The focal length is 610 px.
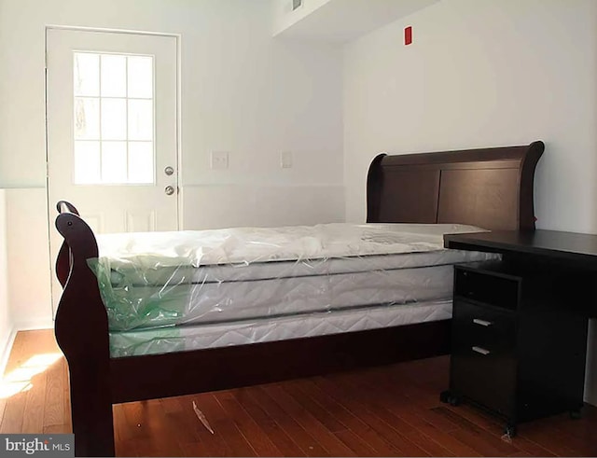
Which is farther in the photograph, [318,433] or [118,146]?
[118,146]

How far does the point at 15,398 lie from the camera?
2775 mm

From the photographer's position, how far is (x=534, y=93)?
2871mm

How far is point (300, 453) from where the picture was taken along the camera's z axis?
86.9 inches

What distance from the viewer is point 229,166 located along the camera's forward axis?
440 centimetres

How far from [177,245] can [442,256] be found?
44.6 inches

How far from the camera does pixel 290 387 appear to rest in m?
2.91

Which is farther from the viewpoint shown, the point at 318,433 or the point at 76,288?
the point at 318,433

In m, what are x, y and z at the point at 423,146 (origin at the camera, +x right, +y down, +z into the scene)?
(0.75, -0.50, 3.70)

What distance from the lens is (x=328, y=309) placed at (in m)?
2.42

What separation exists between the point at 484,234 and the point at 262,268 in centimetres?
101

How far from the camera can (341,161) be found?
15.4ft

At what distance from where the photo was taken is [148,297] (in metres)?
2.14

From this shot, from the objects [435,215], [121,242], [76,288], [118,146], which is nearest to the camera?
[76,288]

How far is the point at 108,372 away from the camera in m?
2.05

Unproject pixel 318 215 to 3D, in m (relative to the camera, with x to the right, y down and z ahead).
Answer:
(0.15, -0.10, 4.62)

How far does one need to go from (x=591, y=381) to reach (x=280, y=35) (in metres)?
3.04

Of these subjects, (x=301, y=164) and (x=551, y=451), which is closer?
(x=551, y=451)

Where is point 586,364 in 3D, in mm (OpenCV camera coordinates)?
(1262, 593, 2686)

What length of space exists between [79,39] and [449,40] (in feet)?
7.74

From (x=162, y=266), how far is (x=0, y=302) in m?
1.71

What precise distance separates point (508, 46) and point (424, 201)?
95 centimetres

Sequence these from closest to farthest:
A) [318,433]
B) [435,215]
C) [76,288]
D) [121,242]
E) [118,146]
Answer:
[76,288]
[318,433]
[121,242]
[435,215]
[118,146]
